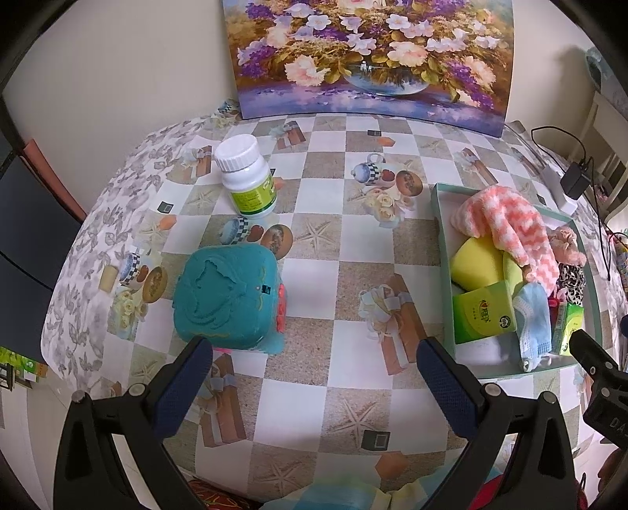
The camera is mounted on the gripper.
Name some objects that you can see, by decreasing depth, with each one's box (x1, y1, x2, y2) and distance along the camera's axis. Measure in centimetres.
1. white pill bottle: [214, 134, 277, 219], 23.9 cm
2. yellow cloth: [450, 237, 504, 292], 20.6 cm
3. teal plastic box: [431, 183, 602, 379], 19.0 cm
4. green tissue pack: [453, 281, 517, 344], 17.1 cm

